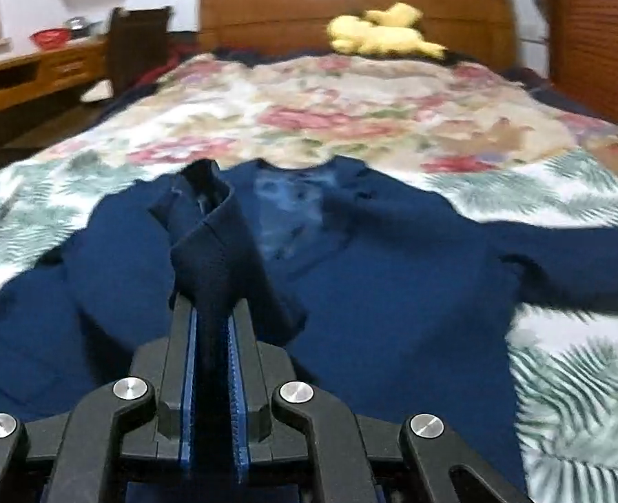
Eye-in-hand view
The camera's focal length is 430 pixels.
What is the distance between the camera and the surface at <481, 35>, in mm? ~1605 mm
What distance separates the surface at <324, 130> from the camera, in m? ~0.899 m
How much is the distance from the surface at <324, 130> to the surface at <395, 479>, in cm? ~88.2 cm
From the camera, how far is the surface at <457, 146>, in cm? ~74.8 cm
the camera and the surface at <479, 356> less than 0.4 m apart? Yes
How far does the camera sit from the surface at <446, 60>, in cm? ~149.2 cm
